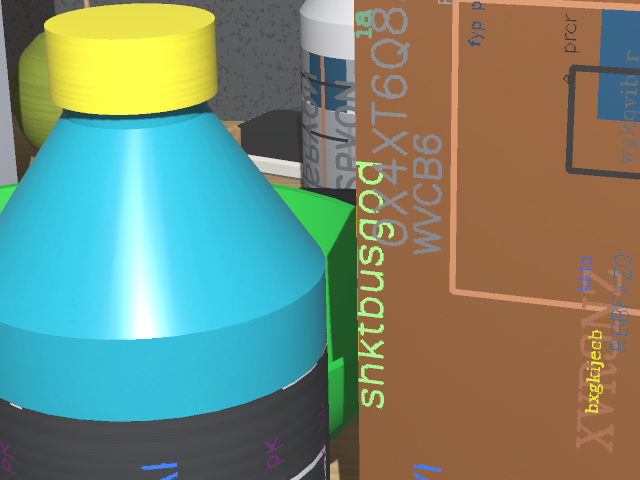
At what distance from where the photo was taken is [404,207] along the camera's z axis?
275 mm

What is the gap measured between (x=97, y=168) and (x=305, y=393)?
5.6 centimetres

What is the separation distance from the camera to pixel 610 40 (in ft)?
0.827

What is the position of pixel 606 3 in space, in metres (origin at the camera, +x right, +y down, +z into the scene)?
(0.047, -0.039, 0.250)

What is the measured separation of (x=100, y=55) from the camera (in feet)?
0.839

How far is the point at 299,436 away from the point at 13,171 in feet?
1.215

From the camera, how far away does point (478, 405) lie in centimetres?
28.3

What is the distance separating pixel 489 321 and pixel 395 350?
20 millimetres

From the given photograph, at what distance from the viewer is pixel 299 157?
0.677m

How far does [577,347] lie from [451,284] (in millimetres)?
25

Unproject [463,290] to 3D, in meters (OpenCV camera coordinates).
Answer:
(0.026, 0.009, 0.276)

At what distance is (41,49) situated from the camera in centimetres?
66.4

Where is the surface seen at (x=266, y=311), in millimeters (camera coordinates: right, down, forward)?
(-9, 12, 262)

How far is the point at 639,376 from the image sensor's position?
0.887 feet

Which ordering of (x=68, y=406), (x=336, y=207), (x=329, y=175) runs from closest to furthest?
(x=68, y=406)
(x=336, y=207)
(x=329, y=175)

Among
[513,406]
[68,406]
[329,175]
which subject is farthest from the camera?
[329,175]

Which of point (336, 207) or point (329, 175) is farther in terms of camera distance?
point (329, 175)

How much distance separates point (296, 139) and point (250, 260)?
443mm

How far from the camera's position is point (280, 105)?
1.049m

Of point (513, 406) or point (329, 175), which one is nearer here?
point (513, 406)

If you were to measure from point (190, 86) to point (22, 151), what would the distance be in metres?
0.476

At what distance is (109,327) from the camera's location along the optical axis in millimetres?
254
